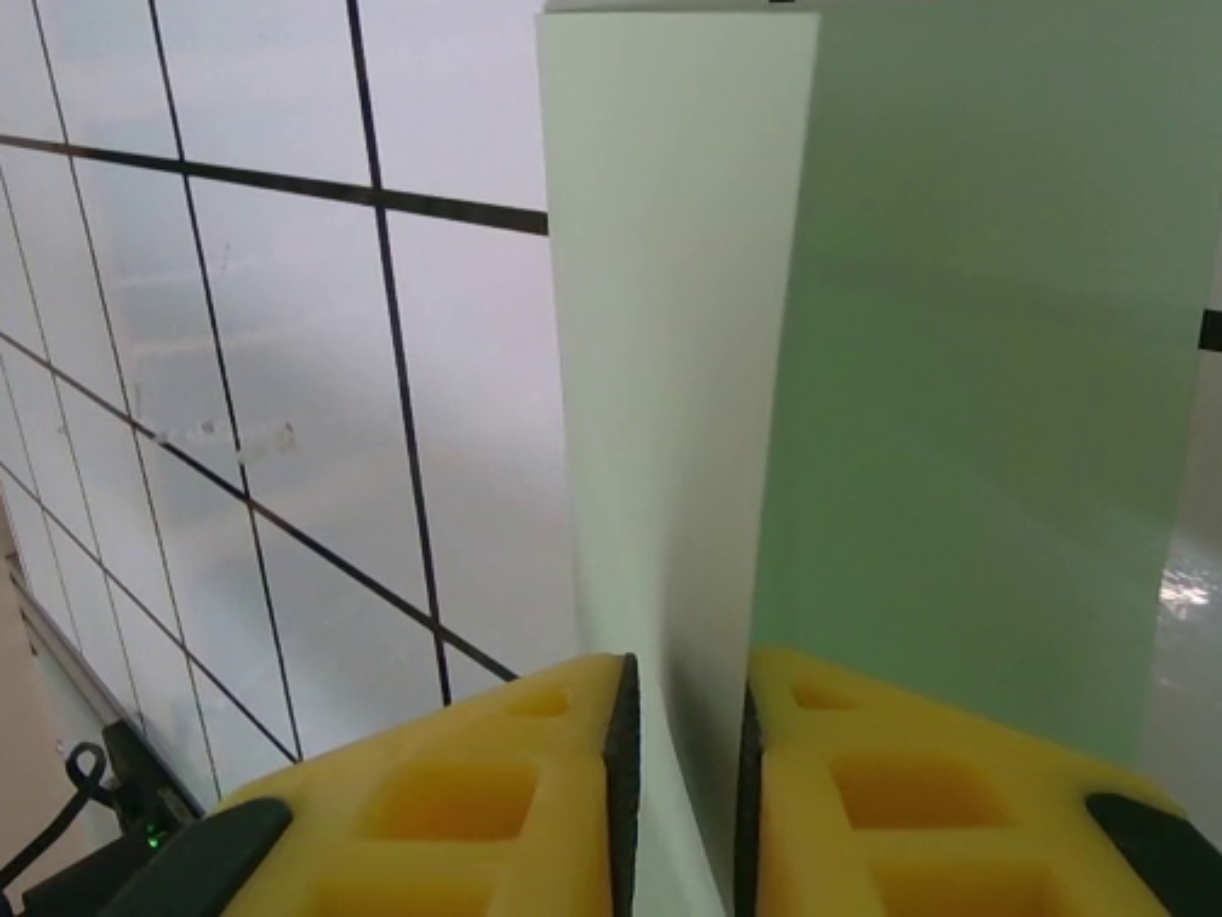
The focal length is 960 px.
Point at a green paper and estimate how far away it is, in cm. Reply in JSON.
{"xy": [1014, 171], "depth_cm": 9.9}
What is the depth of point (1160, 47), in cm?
8.8
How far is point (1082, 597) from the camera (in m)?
0.106
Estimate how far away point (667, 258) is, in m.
0.137
